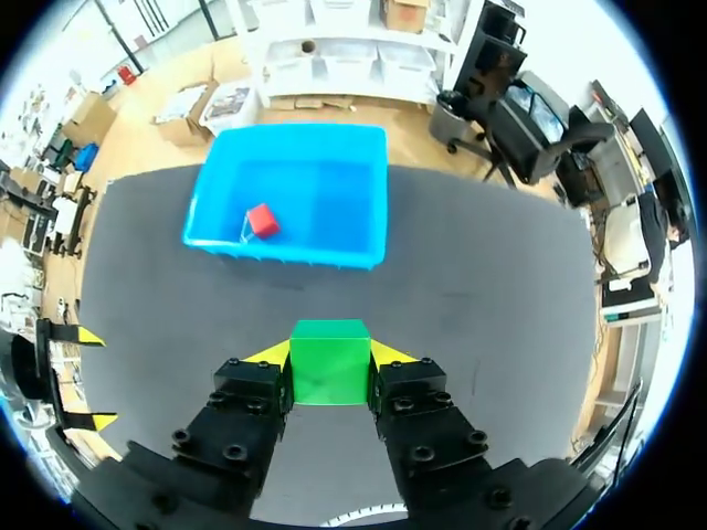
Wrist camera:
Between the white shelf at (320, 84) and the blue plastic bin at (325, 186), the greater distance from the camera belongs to the white shelf.
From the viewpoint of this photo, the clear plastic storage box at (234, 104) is 1.115 m away.
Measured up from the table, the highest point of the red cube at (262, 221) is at 0.032 m.
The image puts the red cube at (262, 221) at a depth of 0.265 m.
